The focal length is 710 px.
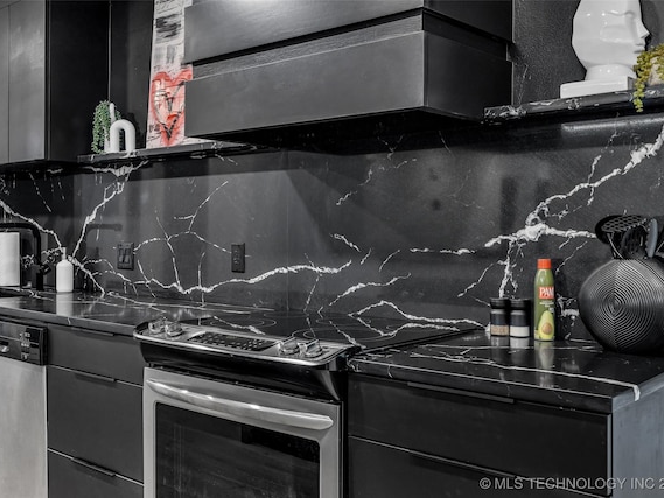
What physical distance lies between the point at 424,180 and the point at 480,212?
23cm

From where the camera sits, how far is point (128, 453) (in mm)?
2294

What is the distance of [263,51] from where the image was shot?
2165 mm

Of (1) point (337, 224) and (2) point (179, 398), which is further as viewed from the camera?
(1) point (337, 224)

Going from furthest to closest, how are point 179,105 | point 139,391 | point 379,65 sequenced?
point 179,105 > point 139,391 > point 379,65

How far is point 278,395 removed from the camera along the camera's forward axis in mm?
1828

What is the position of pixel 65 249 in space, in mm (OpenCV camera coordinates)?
(-1379, 0, 3639)

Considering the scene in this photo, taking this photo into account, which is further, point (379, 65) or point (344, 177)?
point (344, 177)

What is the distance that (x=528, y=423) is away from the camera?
1.38 metres

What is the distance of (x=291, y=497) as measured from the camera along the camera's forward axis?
71.0 inches

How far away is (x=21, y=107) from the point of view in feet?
10.8

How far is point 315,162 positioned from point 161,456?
45.1 inches

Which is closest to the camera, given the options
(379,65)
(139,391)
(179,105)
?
(379,65)

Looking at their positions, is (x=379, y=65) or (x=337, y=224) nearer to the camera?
(x=379, y=65)

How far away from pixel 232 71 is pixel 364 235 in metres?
0.70

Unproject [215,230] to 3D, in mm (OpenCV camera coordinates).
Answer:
(-484, -77, 2924)

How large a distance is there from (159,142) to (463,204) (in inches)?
58.1

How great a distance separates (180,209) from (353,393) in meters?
1.63

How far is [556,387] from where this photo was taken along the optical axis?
1352 millimetres

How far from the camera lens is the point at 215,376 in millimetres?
1997

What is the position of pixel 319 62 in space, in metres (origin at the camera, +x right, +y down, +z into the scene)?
(-0.04, -0.53, 1.99)

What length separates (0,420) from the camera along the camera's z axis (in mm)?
2790

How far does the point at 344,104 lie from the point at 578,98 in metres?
0.60
